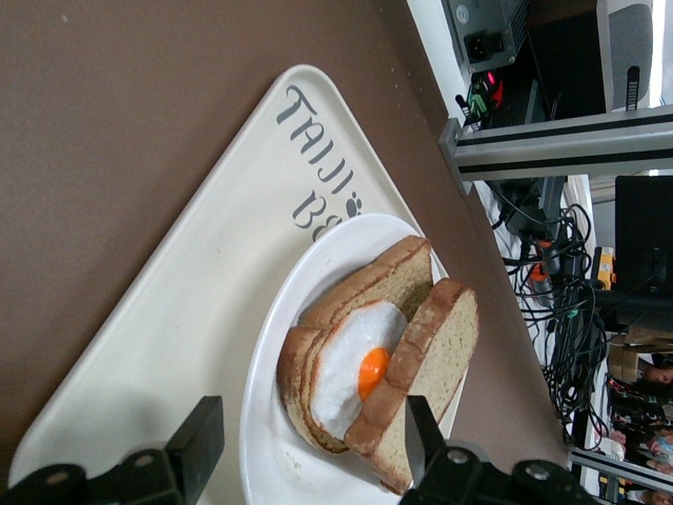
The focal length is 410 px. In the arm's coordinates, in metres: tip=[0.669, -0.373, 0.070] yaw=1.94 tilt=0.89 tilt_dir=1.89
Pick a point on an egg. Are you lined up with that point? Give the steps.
Egg: pixel (351, 362)
Where the gripper would land if it went straight down: (250, 385)
Gap right in the image: about 0.076 m
Gap up in the image: about -0.012 m (measured parallel to the ground, though from here the point appears above the landing spot)
Image right, in the arm's axes = (cos(yaw), sin(yaw)) = (cos(1.94), sin(1.94)) = (-0.361, 0.933)
Image up, in the arm's axes = (-sin(yaw), cos(yaw)) = (-0.933, -0.361)
Move = gap right * image right + gap up * image up = 0.076 * (-0.361, 0.933) + (-0.012) * (-0.933, -0.361) = (-0.016, 0.075) m
Target = tip + move = (0.669, -0.373) + (-0.016, 0.075) = (0.653, -0.298) m
Length of the move = sqrt((-0.016)^2 + 0.075^2) = 0.077 m
Lined up (within 0.02 m)? 0.077 >= 0.02, so no
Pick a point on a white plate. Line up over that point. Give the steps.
White plate: pixel (284, 470)
Where the gripper would land if it went straight down: (250, 385)
Gap right in the image: about 0.046 m
Gap up in the image: about -0.082 m
Image right, in the arm's axes = (cos(yaw), sin(yaw)) = (cos(1.94), sin(1.94)) = (-0.361, 0.933)
Image up, in the arm's axes = (-sin(yaw), cos(yaw)) = (-0.933, -0.361)
Move = gap right * image right + gap up * image up = 0.046 * (-0.361, 0.933) + (-0.082) * (-0.933, -0.361) = (0.060, 0.073) m
Target = tip + move = (0.669, -0.373) + (0.060, 0.073) = (0.729, -0.300) m
Length of the move = sqrt(0.060^2 + 0.073^2) = 0.094 m
Lined up before moving (within 0.02 m)? 0.094 >= 0.02, so no
